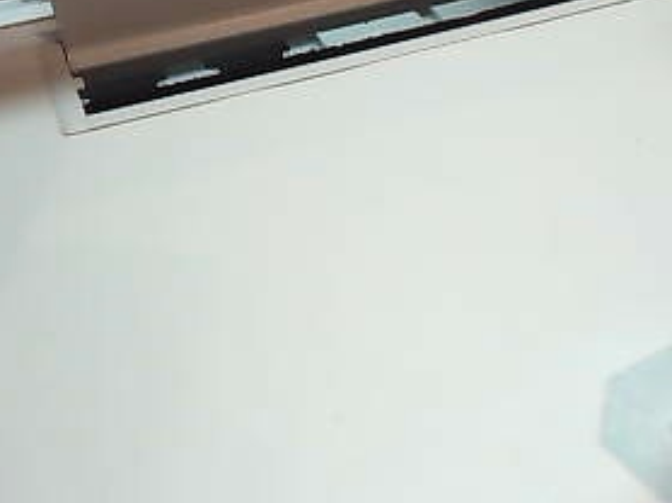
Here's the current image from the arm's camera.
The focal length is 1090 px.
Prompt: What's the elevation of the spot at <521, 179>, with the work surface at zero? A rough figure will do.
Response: Approx. 0.00m

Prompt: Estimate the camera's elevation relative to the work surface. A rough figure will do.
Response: Approx. 0.29m

